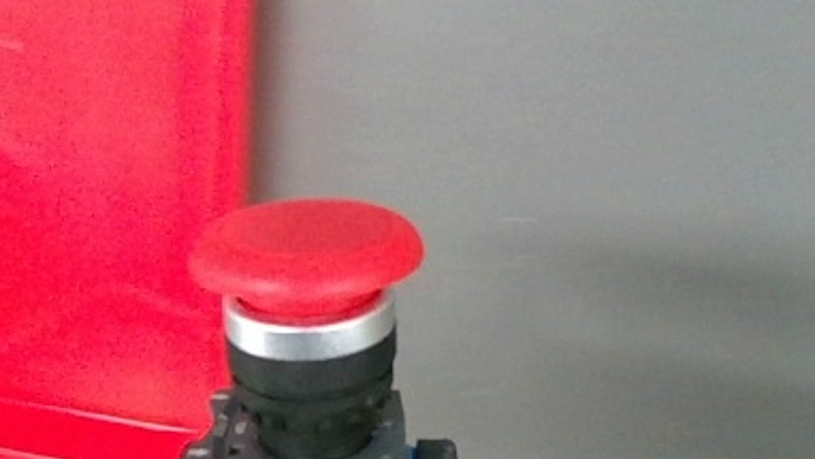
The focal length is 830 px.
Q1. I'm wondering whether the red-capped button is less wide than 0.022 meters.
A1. no

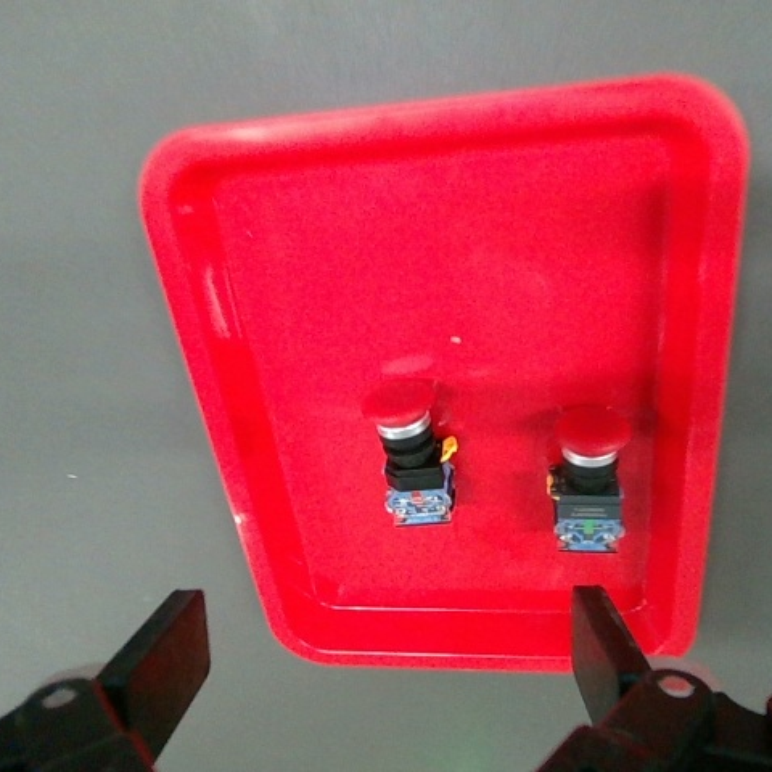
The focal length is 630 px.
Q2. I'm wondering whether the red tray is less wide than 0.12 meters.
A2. no

